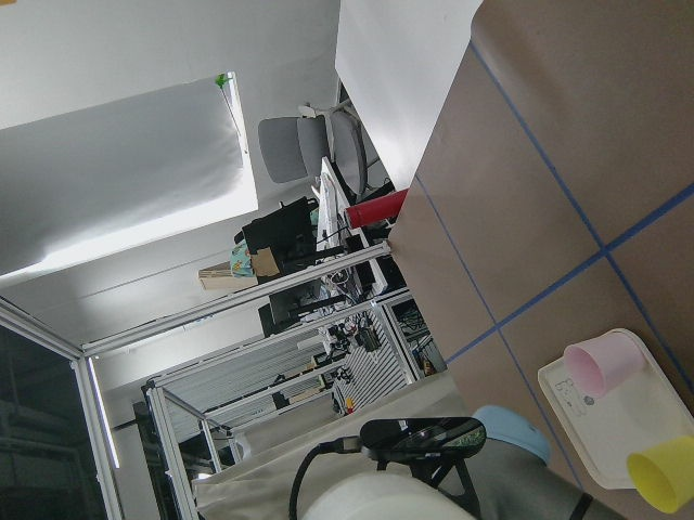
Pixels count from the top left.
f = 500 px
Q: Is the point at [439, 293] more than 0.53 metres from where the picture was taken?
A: yep
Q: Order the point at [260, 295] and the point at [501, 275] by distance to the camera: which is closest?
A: the point at [501, 275]
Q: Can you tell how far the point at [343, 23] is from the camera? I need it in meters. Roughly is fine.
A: 1.6 metres
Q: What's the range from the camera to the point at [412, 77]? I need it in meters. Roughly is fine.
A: 1.3 metres
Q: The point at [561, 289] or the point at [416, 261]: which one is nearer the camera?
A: the point at [561, 289]
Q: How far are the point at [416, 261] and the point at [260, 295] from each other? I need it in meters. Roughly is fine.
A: 0.5 metres
